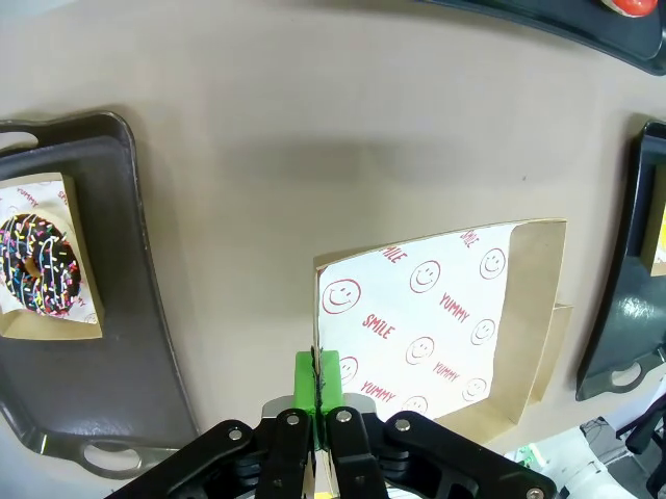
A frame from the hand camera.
Estimate the camera's range to the point at (426, 446).
(A) 3.3 inches
(B) 13.7 inches
(C) 6.8 inches
(D) 1.6 inches
A
Using depth, how far is the point at (490, 415) from the point at (425, 21)?
(A) 11.5 inches
(B) 3.8 inches
(C) 2.2 inches
(D) 6.6 inches
A
Depth of the point at (425, 21) from the viewer?
(A) 24.3 inches
(B) 15.6 inches
(C) 6.5 inches
(D) 10.1 inches
D
Is the point at (490, 415) at less than 6.3 inches from the camera?
(A) Yes
(B) No
B
whether the point at (625, 297) is farther from the viewer than the point at (137, 324)
(A) Yes
(B) No
A
How long would a straight line from the point at (426, 446) to the point at (625, 297) be?
(A) 2.4 inches
(B) 9.5 inches
(C) 4.8 inches
(D) 18.9 inches
D
So how far away from us is the point at (124, 198) in this picture?
(A) 2.5 inches
(B) 22.1 inches
(C) 5.2 inches
(D) 10.7 inches
D
